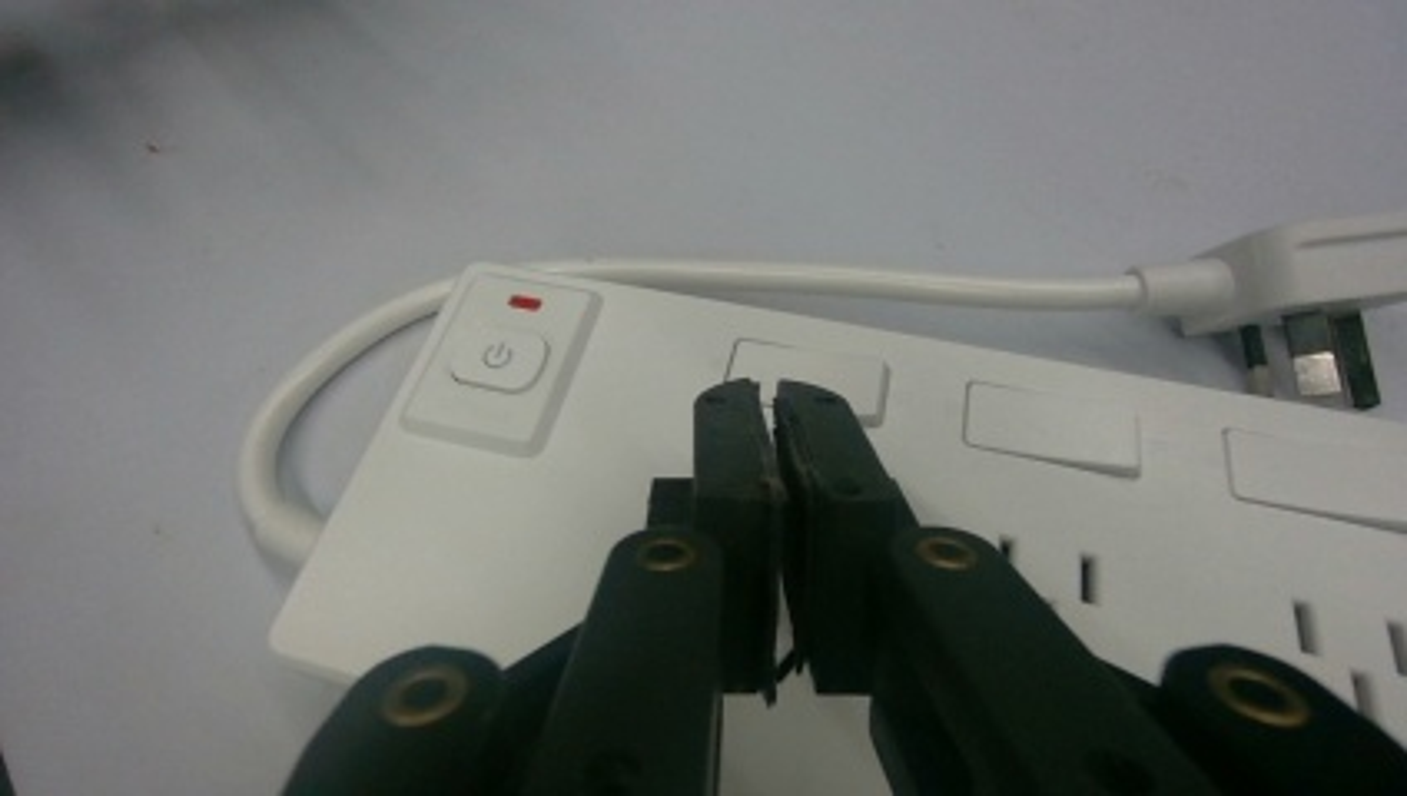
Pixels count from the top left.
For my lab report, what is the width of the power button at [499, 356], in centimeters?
1.7 centimeters
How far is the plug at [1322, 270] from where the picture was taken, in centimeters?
13.2 centimeters
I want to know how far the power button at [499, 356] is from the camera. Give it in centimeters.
13.8 centimeters
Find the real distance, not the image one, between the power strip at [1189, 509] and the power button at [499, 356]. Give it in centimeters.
12.4 centimeters
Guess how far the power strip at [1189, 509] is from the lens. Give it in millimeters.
119 millimeters
